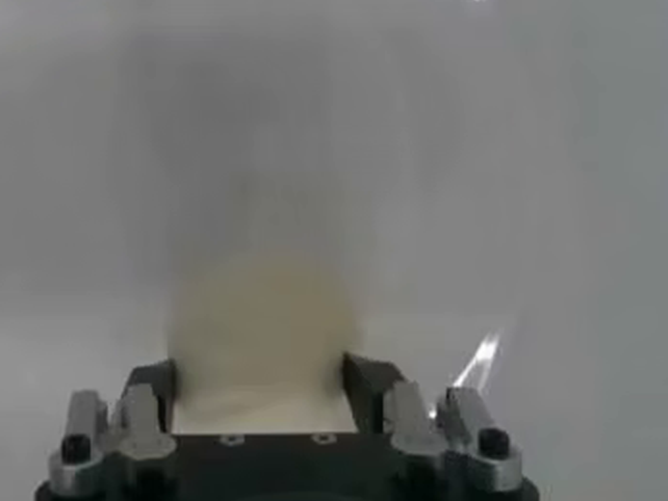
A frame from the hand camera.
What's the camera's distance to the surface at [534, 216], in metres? 0.309 m
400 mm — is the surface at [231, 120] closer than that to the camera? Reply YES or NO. YES
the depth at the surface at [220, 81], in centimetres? 24.2 cm
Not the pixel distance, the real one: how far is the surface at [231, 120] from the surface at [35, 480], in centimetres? 15.4 cm
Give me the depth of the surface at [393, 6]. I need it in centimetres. 26.2 cm
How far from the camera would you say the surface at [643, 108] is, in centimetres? 33.6 cm
